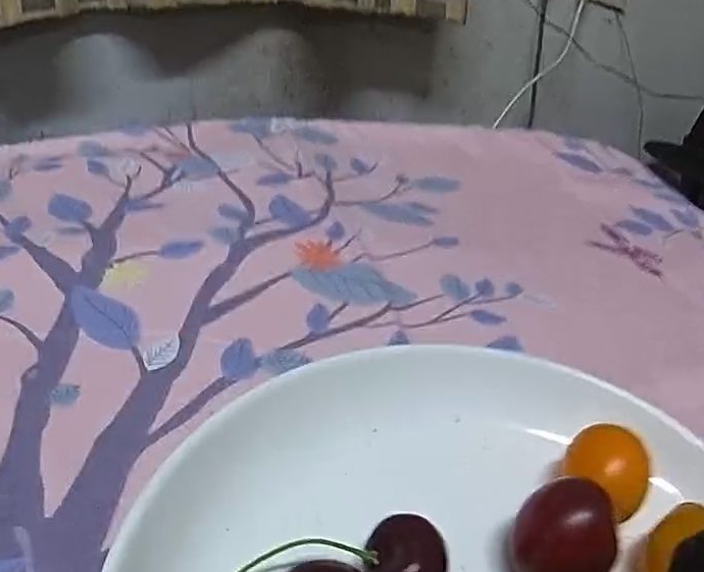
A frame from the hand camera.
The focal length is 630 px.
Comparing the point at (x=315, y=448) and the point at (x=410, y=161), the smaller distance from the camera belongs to the point at (x=315, y=448).
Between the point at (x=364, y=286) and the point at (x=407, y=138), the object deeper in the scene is the point at (x=407, y=138).
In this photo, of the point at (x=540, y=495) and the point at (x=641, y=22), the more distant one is the point at (x=641, y=22).
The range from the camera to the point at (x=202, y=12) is 887 mm.
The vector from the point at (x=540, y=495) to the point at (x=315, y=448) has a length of 81 mm.
